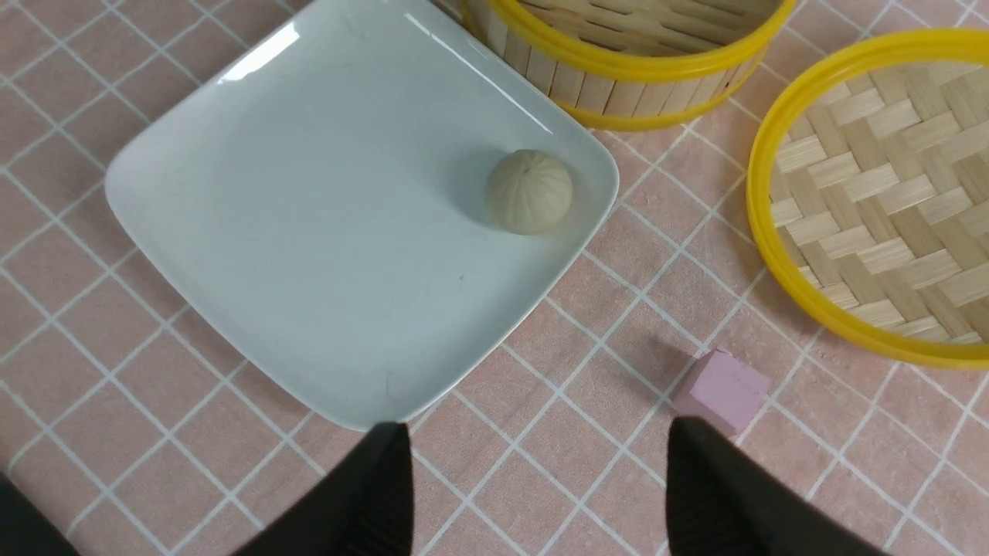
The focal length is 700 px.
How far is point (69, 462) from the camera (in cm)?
37.1
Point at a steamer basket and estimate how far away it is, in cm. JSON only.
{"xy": [870, 163], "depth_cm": 45.7}
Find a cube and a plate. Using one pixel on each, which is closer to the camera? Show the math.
Cube: at (722, 392), depth ≈ 37.8 cm
Plate: at (297, 188), depth ≈ 43.3 cm
Depths: 37.8 < 43.3
Answer: cube
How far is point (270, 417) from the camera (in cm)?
38.8
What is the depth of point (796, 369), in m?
0.422
